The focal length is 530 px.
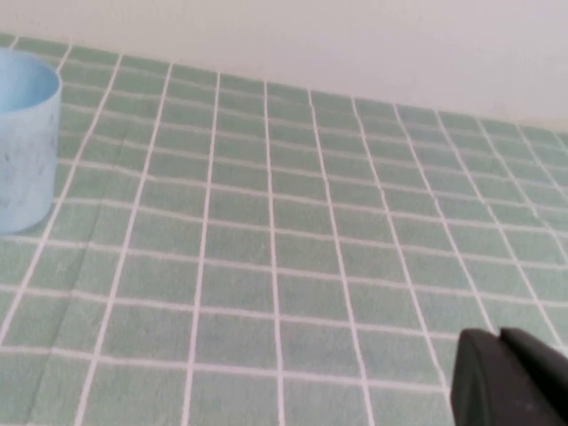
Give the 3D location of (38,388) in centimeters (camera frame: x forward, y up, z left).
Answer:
(25.4, -7.9, 11.2)

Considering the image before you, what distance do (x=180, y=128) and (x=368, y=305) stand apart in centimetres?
22.5

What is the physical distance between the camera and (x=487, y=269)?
0.404 meters

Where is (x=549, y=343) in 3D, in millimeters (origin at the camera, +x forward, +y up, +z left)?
(357, -82, -180)

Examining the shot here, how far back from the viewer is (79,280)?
309 millimetres

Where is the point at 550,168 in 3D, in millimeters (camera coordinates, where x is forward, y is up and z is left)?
(558, 54, -282)

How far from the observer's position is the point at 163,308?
0.306 m

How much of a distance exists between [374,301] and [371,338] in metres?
0.032

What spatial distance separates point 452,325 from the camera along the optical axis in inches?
13.75

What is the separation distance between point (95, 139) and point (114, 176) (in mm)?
48

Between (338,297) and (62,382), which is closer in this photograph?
(62,382)

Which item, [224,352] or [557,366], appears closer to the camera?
[557,366]

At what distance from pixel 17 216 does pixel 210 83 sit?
0.881ft

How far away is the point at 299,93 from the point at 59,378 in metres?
0.389

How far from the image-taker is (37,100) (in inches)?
12.84

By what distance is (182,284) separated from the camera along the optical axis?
323mm

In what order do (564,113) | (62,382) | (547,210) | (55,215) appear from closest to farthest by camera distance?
1. (62,382)
2. (55,215)
3. (547,210)
4. (564,113)

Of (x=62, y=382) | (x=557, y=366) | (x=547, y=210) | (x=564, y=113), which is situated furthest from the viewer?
(x=564, y=113)

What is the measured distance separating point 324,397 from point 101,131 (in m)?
0.272

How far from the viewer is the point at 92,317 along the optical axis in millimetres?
291

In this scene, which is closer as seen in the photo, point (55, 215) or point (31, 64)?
point (31, 64)

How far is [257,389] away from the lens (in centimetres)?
28.0

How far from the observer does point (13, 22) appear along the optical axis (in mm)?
512
